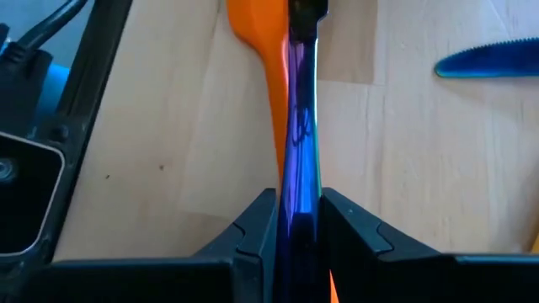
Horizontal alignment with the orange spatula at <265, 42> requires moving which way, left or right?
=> left
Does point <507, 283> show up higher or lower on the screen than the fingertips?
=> lower
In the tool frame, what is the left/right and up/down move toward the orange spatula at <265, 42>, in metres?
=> 0.015 m to the left; 0.059 m up
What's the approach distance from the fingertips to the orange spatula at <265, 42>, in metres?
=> 0.032 m
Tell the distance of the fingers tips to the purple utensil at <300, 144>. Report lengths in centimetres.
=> 2.4 cm
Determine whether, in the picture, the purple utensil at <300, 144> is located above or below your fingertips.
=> above
